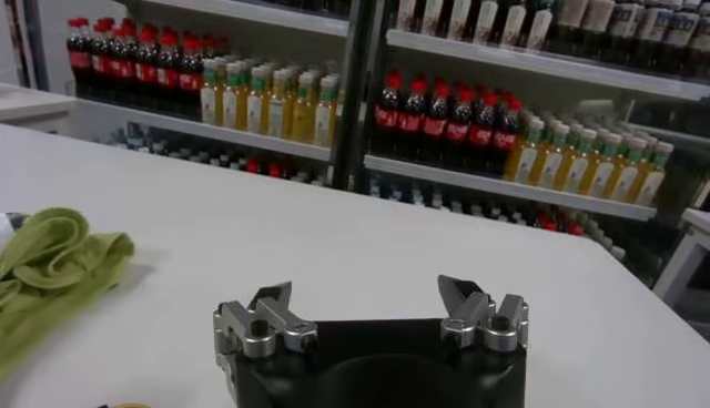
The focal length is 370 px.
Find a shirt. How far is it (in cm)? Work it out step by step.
Position in the image: (43, 266)
Edge pixels: (7, 243), (70, 316)
Size in pixels = √((70 - 7)² + (316 - 243)²) = 96 px
Real size ≈ 7.7 cm
Depth = focal length · real size / size in pixels = 370 · 7.7 / 96 = 29.7 cm
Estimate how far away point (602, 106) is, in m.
1.299
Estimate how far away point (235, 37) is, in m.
1.326
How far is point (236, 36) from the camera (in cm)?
132.5
